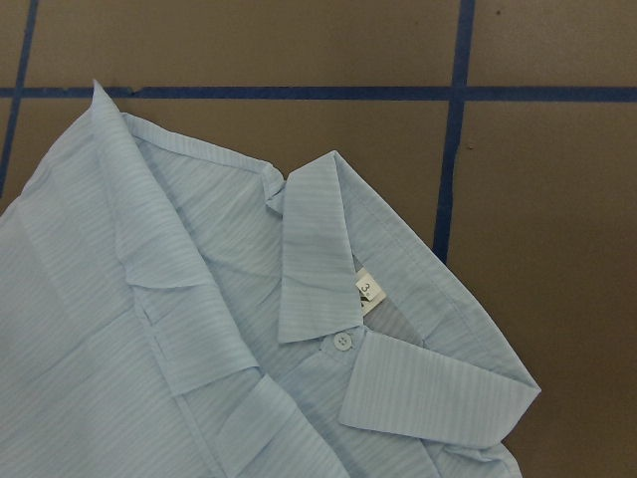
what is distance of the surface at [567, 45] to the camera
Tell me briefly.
From the viewpoint of this photo, the surface at [567, 45] is 29.4 cm away.

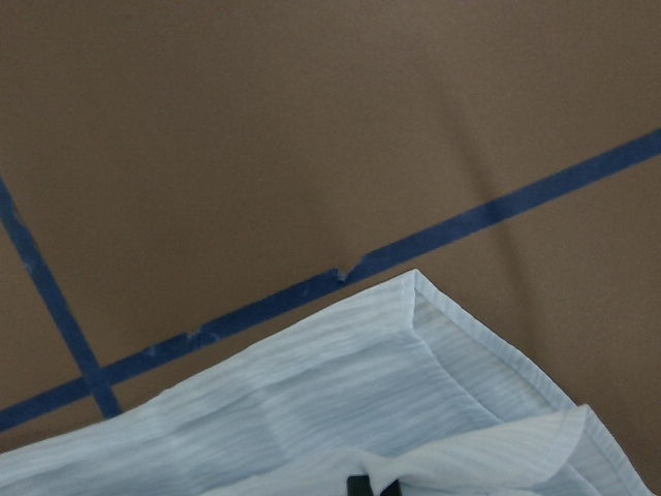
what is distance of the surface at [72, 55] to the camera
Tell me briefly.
From the viewpoint of this photo, the surface at [72, 55] is 20.1 cm away.

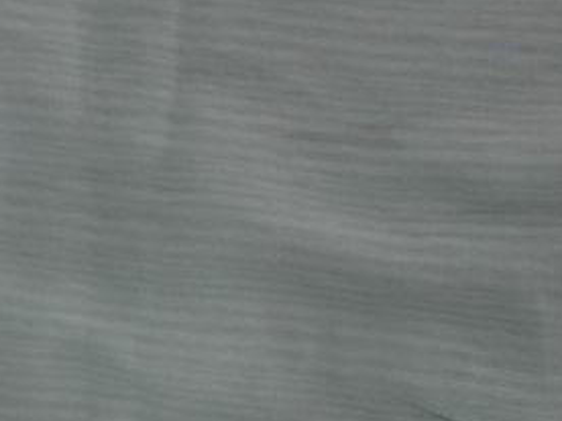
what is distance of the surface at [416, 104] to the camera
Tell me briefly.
From the viewpoint of this photo, the surface at [416, 104] is 30.4 cm away.

